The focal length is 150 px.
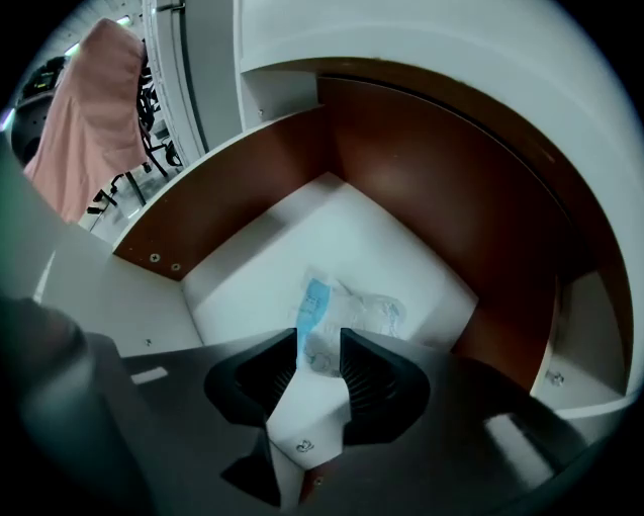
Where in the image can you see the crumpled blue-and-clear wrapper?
(353, 308)

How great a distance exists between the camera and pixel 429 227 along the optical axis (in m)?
0.157

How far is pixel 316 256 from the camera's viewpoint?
0.580 feet

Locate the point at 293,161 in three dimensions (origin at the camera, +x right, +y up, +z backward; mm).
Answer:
(-36, 125, -177)

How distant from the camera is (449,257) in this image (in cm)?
15.6

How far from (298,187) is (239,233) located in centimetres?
11.0

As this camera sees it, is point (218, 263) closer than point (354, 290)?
No

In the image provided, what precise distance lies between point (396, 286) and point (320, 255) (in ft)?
0.304

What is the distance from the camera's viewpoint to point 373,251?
0.175 metres

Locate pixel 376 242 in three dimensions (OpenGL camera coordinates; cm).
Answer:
(6.6, 1.9, -17.9)

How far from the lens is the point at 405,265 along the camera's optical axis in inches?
6.52

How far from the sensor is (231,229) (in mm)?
185

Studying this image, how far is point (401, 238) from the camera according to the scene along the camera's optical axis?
0.179 m

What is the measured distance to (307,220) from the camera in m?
0.197

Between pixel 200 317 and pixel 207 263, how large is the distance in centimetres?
7.2

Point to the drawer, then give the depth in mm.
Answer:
(403,172), 139 mm

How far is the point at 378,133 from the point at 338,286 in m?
0.168

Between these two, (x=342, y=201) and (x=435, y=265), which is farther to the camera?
(x=342, y=201)

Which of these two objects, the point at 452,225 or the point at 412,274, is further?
the point at 412,274
